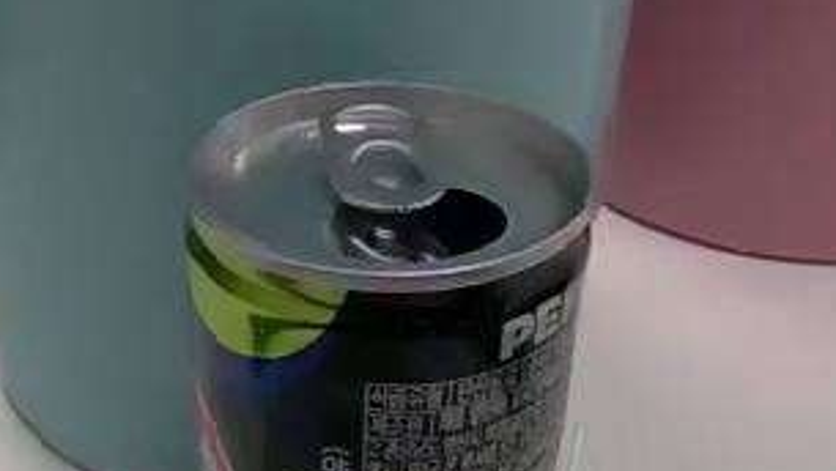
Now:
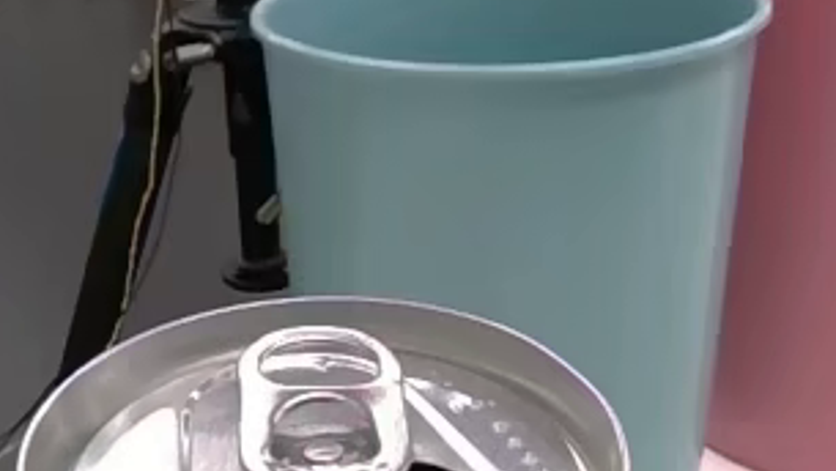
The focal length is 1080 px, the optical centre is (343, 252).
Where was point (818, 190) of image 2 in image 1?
out of view
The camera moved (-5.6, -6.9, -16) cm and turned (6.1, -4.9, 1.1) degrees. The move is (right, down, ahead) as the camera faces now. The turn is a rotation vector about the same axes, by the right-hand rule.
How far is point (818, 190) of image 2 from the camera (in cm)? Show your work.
Same point in image 1: out of view, so can't triangulate
Estimated depth ≈ 40.3 cm
